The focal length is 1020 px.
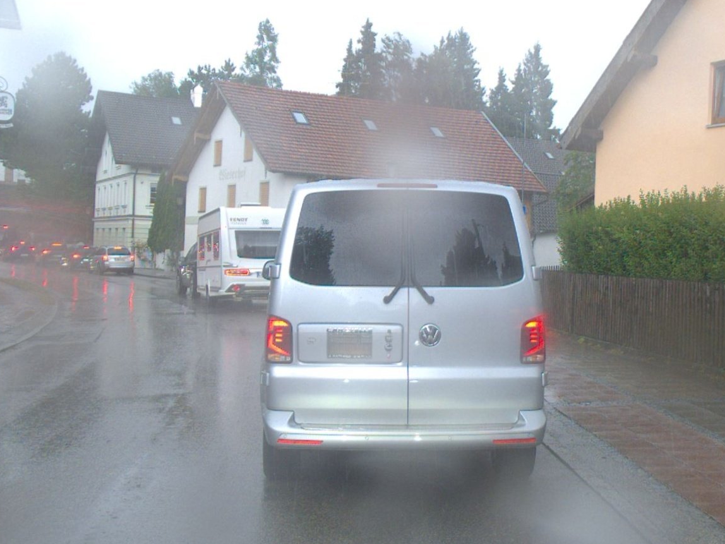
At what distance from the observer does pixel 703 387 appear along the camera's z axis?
36.1ft

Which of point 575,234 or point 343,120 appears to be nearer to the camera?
point 575,234

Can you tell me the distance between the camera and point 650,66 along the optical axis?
21.5 metres

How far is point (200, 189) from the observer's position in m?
55.5

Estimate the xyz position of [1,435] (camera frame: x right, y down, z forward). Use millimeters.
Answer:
(-3022, 1306, 8684)

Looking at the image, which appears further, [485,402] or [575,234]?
[575,234]

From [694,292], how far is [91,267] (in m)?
46.8

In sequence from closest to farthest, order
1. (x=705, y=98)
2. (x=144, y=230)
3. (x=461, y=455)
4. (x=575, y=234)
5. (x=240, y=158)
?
(x=461, y=455), (x=575, y=234), (x=705, y=98), (x=240, y=158), (x=144, y=230)

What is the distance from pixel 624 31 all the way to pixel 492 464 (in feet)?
55.3

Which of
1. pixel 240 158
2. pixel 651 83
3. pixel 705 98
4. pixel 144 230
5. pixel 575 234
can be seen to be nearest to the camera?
pixel 575 234

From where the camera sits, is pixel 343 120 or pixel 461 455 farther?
pixel 343 120

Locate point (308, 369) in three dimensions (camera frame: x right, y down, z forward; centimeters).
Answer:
(-32, 56, 616)

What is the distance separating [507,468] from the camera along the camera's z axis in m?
6.21

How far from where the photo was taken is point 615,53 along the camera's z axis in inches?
848

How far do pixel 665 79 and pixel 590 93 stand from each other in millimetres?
1707

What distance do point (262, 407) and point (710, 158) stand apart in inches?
623

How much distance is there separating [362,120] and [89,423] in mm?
44164

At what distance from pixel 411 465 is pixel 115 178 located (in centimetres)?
7171

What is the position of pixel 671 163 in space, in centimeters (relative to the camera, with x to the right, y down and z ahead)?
(638, -214, 2087)

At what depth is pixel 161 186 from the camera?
6266 centimetres

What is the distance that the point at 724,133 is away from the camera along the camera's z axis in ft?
64.0

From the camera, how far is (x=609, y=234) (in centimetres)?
1632

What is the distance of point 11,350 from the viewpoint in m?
17.0
